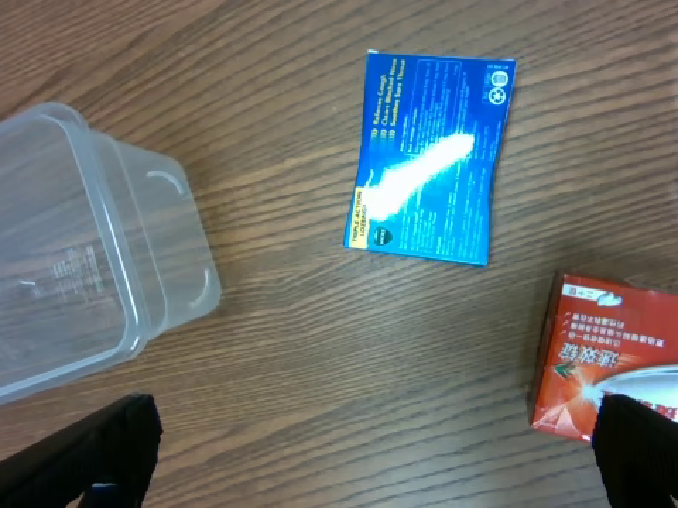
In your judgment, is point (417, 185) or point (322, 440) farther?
point (322, 440)

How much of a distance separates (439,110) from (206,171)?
0.164 metres

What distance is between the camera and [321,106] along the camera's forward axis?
295mm

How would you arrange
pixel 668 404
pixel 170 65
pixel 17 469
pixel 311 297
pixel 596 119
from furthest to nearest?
pixel 170 65, pixel 311 297, pixel 596 119, pixel 668 404, pixel 17 469

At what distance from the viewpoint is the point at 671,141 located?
23.9 centimetres

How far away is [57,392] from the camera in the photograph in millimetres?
365

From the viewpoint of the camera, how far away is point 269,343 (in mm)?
313

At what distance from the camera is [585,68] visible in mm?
250

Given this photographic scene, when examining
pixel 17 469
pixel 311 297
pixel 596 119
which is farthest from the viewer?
pixel 311 297

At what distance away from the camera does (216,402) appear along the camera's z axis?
32.6 centimetres

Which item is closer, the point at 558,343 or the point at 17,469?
the point at 17,469

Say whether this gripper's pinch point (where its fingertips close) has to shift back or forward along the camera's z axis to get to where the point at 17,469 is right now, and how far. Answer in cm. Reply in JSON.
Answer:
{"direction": "back", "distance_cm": 2.9}

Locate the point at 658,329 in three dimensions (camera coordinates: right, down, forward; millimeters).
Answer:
(161, 38, 219)

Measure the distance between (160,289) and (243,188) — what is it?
95 millimetres

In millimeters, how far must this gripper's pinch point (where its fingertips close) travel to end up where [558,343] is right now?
176

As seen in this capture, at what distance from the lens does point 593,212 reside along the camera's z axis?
252mm

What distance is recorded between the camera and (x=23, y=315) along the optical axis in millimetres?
369

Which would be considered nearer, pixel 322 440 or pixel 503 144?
pixel 503 144

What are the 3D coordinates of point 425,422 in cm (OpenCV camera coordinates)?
(5.5, 10.6, 28.6)

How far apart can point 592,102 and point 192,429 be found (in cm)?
33.6

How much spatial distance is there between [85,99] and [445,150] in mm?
268

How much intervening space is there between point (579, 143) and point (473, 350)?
137mm

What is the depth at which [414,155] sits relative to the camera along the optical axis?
249 millimetres

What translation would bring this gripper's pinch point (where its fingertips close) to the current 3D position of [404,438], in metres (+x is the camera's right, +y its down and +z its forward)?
(0.036, 0.083, 0.195)

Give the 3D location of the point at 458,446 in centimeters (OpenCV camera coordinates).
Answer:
(7.5, 12.0, 28.1)

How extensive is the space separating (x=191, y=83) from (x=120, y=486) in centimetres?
28.9

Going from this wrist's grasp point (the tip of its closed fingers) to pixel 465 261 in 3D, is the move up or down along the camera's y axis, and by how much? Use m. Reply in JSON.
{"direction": "up", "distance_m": 0.030}
